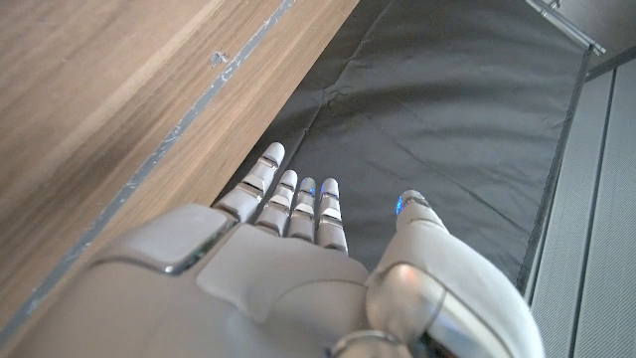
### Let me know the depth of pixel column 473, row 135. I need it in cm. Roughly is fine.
69 cm

